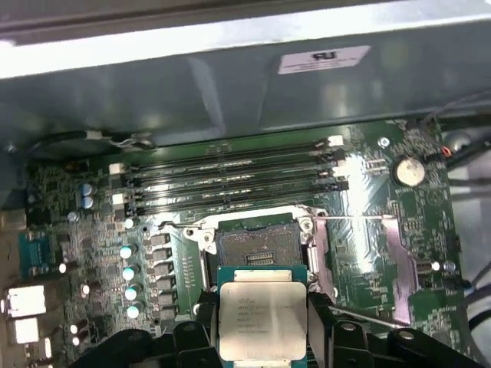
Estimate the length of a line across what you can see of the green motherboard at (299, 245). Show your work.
True size ≈ 30.8 cm
Opposite edges: (21, 265), (455, 234)
Apparent size = sqrt((455 - 21)^2 + (265 - 234)^2) = 435 px
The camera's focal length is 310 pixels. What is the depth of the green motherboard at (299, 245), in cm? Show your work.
Depth = focal length * true size / apparent size = 310 * 30.8 / 435 = 21.9 cm
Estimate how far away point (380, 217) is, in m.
0.219
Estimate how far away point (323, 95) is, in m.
0.154
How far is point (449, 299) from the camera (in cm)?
21.8
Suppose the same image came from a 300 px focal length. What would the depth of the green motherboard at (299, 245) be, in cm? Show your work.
Depth = focal length * true size / apparent size = 300 * 30.8 / 435 = 21.2 cm
